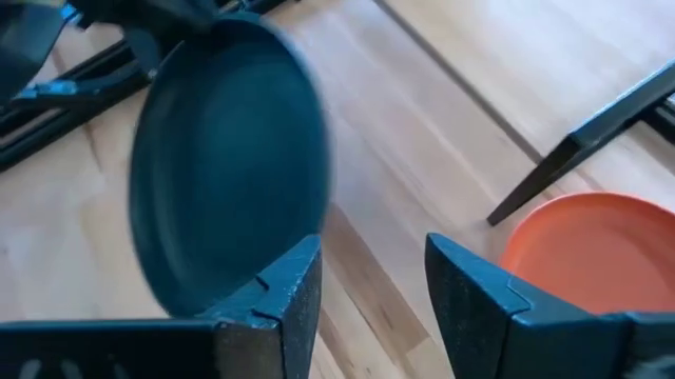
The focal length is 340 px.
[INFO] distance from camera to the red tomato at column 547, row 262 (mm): red tomato not found
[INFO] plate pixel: column 228, row 158
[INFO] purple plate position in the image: purple plate not found
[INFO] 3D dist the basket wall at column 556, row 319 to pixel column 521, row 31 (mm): not in the image
